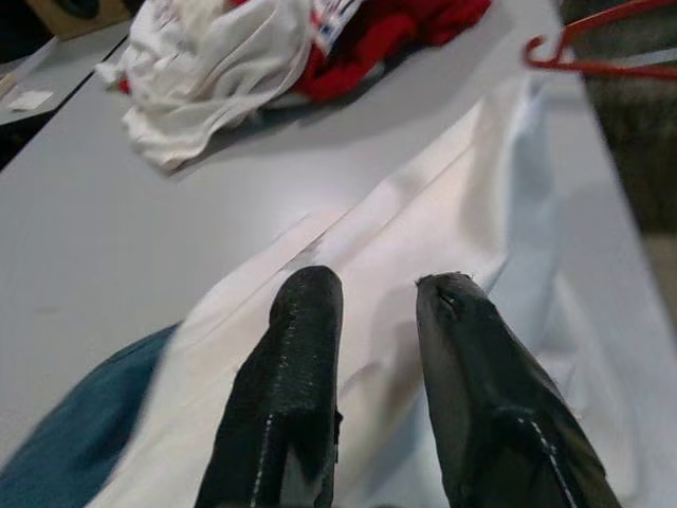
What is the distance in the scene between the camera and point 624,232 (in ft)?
0.78

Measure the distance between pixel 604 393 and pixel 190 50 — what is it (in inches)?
19.71

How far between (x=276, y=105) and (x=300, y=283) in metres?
0.38

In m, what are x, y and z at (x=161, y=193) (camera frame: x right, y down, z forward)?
(-0.183, -0.067, 0.436)

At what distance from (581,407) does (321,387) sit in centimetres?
18.2

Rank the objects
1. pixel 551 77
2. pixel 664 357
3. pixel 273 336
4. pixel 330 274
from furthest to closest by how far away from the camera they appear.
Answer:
1. pixel 551 77
2. pixel 664 357
3. pixel 330 274
4. pixel 273 336

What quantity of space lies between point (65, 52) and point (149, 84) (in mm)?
575

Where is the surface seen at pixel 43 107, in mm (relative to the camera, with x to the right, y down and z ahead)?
(-514, -264, 736)

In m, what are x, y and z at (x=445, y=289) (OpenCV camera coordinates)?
(0.021, 0.006, 0.083)

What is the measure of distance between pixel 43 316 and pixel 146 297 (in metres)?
0.12

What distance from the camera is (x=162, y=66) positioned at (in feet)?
1.57

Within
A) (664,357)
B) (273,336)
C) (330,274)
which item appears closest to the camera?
(273,336)

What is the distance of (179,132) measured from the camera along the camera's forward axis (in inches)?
18.24

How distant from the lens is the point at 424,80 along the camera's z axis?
0.39 m

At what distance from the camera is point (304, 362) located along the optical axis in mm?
65

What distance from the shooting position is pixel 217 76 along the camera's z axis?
16.26 inches

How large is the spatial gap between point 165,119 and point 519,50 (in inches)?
14.68

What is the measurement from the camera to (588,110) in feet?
0.98

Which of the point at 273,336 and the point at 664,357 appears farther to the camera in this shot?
the point at 664,357

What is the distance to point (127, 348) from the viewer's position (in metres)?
0.31

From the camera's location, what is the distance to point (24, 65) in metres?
0.93

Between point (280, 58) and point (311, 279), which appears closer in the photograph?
point (311, 279)

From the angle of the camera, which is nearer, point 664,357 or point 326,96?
point 664,357
